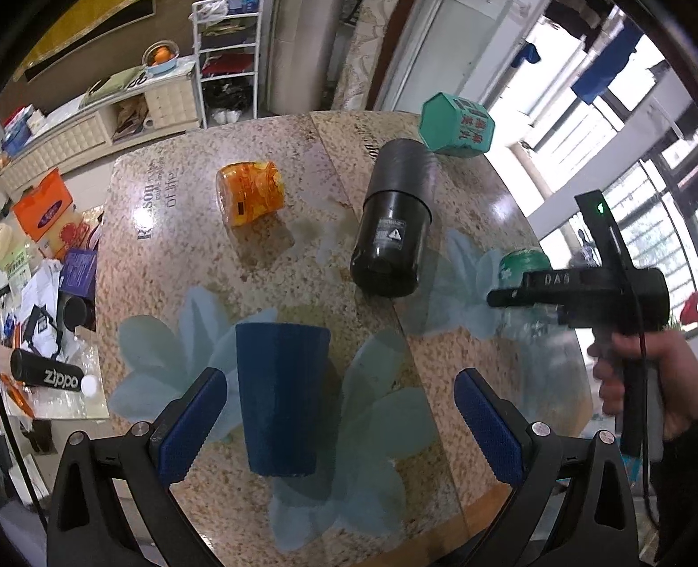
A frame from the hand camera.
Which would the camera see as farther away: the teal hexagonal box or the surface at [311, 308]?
The teal hexagonal box is further away.
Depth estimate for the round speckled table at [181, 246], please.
Its depth is about 0.250 metres.
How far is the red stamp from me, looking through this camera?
I can't answer that: there isn't a red stamp in the photo.
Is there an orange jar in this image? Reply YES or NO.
YES
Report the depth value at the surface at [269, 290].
0.256 metres from the camera.
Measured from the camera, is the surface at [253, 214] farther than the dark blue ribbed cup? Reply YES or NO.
YES
